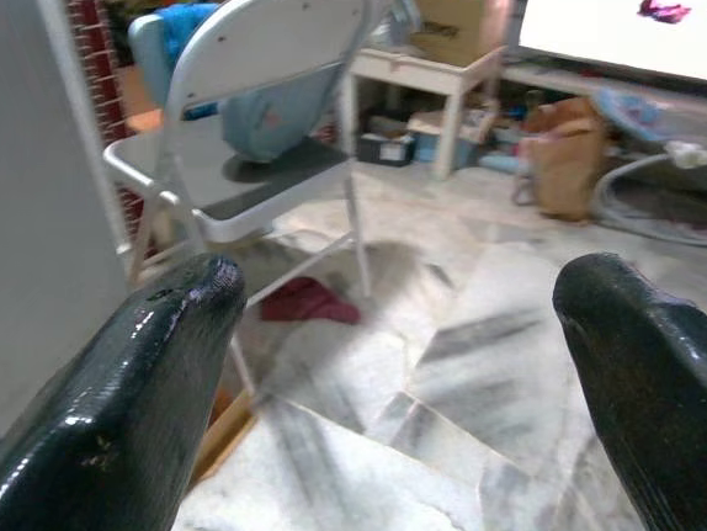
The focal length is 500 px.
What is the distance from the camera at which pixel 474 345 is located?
1.174 meters

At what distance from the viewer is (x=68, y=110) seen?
605 mm

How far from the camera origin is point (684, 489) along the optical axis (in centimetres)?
6.5

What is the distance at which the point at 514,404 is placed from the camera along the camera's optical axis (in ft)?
3.420

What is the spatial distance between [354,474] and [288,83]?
71.3cm

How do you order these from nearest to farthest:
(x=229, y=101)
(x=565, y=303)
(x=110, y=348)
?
(x=110, y=348) → (x=565, y=303) → (x=229, y=101)

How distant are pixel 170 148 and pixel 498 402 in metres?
0.800

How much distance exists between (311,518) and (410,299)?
604 mm

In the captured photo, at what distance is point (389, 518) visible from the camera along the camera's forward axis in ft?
2.791

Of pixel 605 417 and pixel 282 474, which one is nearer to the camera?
pixel 605 417

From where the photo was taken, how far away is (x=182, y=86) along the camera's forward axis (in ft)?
2.208

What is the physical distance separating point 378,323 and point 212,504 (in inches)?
21.35

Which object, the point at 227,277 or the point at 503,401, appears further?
the point at 503,401

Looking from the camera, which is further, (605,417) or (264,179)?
(264,179)

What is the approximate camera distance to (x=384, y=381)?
3.537ft

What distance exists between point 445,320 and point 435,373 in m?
0.179

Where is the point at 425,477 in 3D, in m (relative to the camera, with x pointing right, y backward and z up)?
(0.131, -0.908, -0.386)

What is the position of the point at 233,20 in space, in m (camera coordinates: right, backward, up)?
(-0.157, -0.639, 0.320)

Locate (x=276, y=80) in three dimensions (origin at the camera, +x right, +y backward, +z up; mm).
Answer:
(-130, -829, 311)

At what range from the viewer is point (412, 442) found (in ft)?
3.157

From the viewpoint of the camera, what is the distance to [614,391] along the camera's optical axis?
0.262 feet

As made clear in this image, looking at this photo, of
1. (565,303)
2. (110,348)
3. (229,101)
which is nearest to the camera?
(110,348)

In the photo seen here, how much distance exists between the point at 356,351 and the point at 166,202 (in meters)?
0.533
